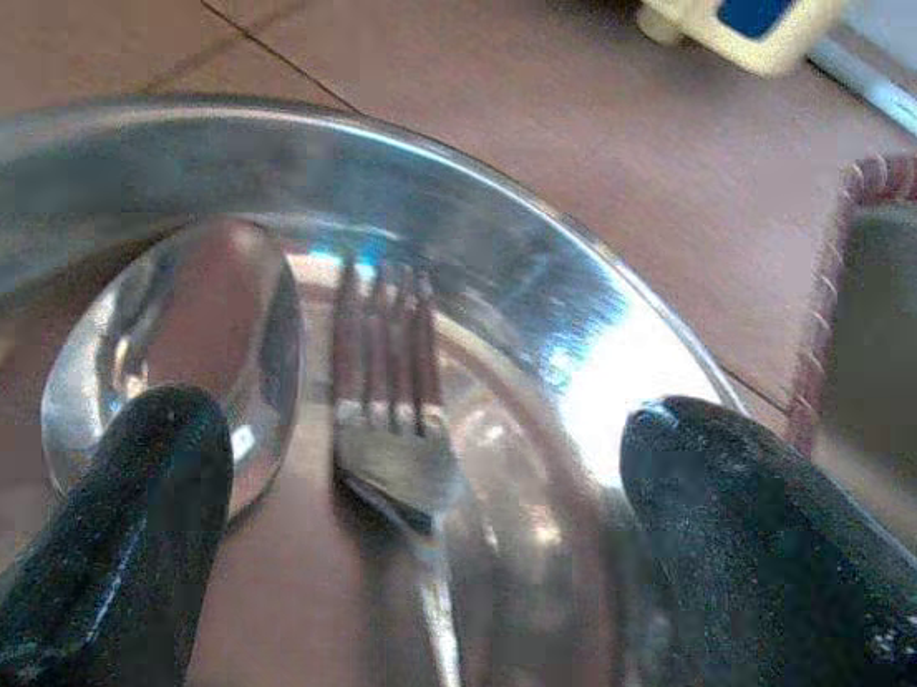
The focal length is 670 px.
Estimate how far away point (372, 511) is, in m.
0.135
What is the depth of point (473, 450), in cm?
14.7
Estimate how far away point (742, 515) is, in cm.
7.5
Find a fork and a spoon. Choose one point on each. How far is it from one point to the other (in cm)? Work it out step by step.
Fork: pixel (395, 460), depth ~ 13.7 cm
Spoon: pixel (204, 314), depth ~ 13.1 cm
Gap across the image ~ 4.7 cm
Depth gap = 13.7 - 13.1 = 0.6 cm
Total distance = sqrt(gap across the image**2 + depth gap**2) = sqrt(4.7**2 + 0.6**2) = 4.7 cm
